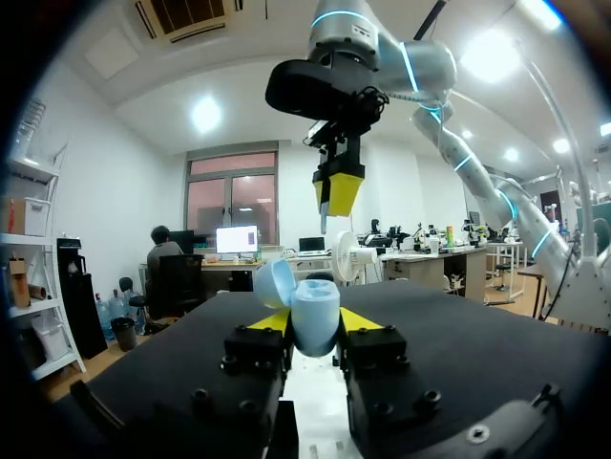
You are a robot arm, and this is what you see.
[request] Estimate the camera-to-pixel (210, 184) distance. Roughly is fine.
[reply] Pixel (210, 184) sits about 9 feet away.
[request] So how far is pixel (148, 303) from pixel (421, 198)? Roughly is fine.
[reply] Around 13 feet.
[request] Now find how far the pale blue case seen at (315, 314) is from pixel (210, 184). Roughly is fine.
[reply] Looks like 11 feet.
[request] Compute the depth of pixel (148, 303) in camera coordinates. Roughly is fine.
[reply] It's 5 feet away.
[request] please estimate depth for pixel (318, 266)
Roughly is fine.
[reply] It's about 7 feet away.
